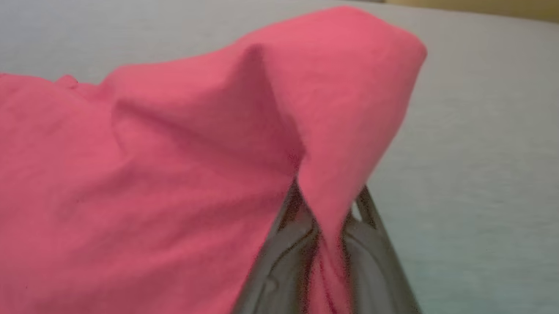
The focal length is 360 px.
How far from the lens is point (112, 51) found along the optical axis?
264mm

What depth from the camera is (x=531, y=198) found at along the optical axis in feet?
0.578

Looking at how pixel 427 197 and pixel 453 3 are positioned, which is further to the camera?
pixel 453 3

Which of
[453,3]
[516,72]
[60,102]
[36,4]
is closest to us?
[60,102]

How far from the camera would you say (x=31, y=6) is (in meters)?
0.321

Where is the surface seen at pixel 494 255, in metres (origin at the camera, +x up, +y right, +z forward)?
(-0.046, 0.099, 0.158)

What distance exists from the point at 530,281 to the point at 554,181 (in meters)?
0.067

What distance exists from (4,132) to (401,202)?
0.579ft

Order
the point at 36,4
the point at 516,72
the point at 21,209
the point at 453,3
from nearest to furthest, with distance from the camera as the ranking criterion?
the point at 21,209, the point at 516,72, the point at 36,4, the point at 453,3

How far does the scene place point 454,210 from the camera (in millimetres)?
173

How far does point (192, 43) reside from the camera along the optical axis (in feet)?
0.887

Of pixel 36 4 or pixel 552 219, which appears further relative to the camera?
pixel 36 4

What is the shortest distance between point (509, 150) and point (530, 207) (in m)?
0.040

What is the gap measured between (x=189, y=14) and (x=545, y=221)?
0.293m

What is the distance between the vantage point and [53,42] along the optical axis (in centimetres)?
27.6

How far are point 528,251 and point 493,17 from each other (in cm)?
27.5

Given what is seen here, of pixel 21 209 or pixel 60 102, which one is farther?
pixel 60 102

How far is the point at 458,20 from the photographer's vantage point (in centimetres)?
32.2

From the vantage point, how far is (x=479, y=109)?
0.725 ft

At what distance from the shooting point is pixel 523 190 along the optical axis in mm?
180

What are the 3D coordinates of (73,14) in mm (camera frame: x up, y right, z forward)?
(116, -167, 308)

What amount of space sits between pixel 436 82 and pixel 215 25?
0.577ft

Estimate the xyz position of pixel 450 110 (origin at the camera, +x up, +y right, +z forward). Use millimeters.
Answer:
(30, 109, 220)
